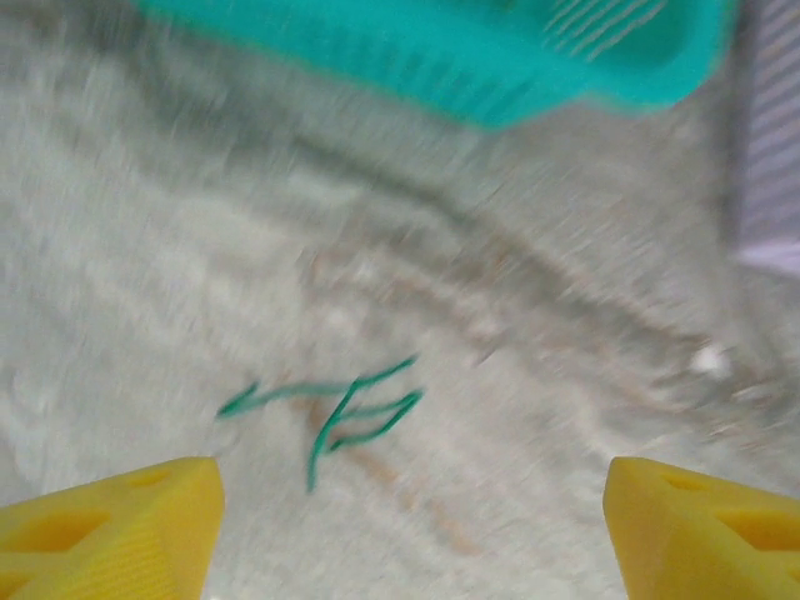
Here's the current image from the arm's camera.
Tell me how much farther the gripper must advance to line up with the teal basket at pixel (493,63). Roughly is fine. 9 centimeters
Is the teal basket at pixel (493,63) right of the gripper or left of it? Right
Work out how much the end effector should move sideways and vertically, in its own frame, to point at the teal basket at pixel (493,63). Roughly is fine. 2 centimeters right, 7 centimeters up
